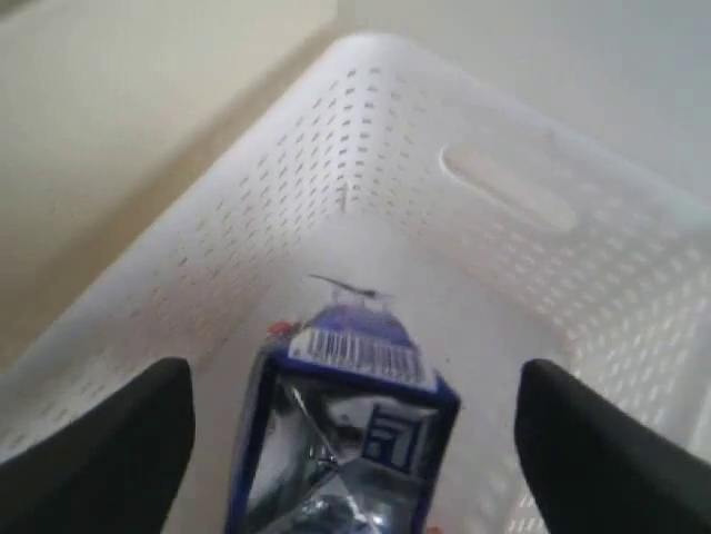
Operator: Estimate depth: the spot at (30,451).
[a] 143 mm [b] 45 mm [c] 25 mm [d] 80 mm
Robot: [d]
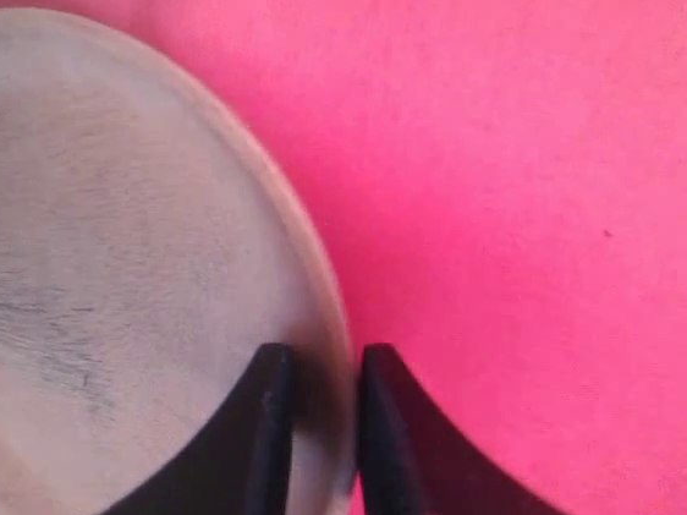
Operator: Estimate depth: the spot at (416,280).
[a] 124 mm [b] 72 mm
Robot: [a]
